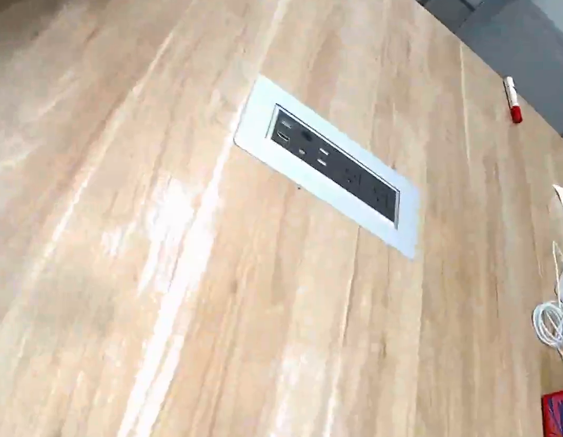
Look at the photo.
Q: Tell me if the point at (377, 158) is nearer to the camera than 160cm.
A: yes
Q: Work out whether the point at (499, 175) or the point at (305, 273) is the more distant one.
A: point at (499, 175)
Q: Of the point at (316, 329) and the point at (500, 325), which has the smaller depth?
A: point at (316, 329)
